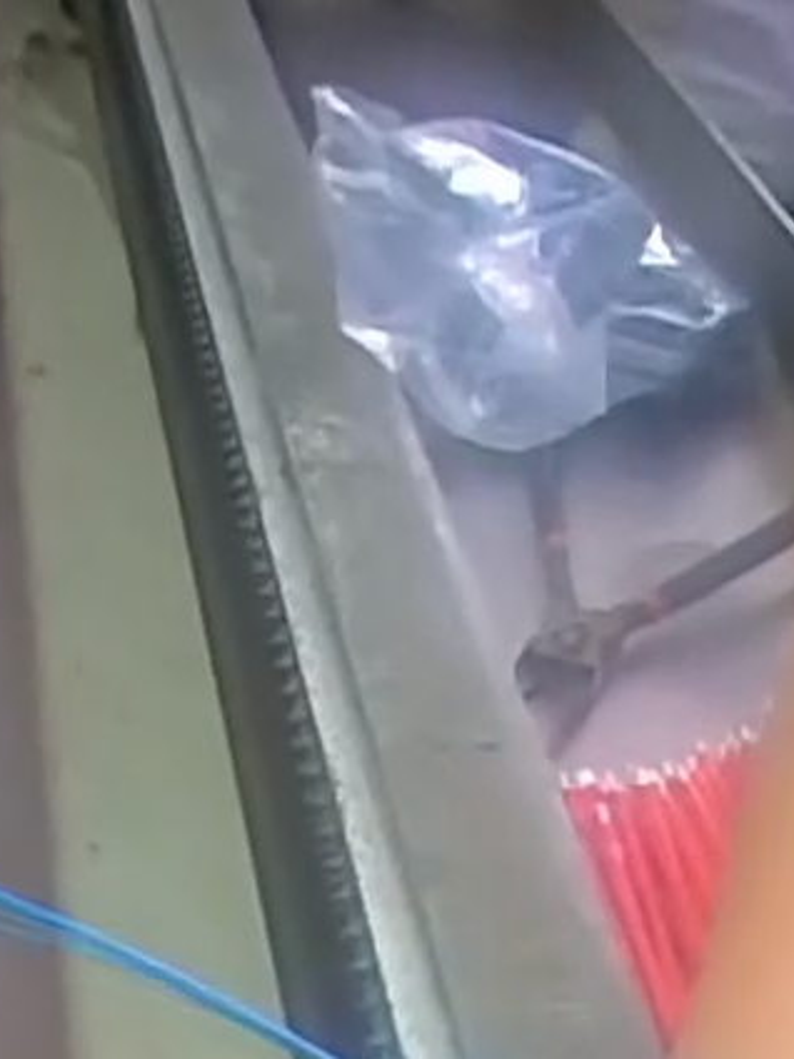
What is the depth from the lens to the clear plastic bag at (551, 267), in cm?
57.0
